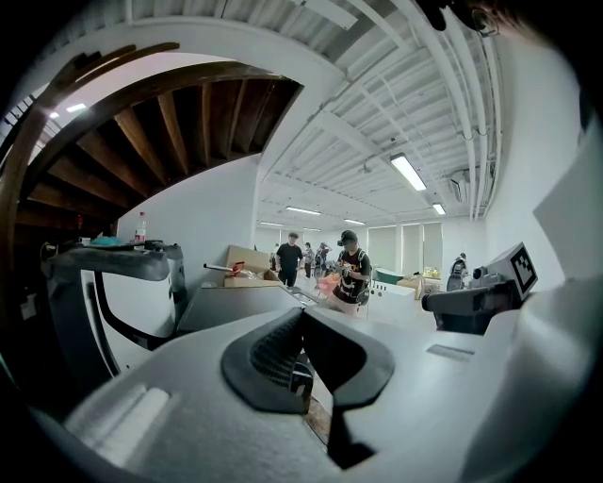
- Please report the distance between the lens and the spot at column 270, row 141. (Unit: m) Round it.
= 1.5
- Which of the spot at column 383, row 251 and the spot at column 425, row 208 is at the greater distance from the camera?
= spot at column 383, row 251
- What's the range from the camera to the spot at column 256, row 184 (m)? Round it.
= 2.1
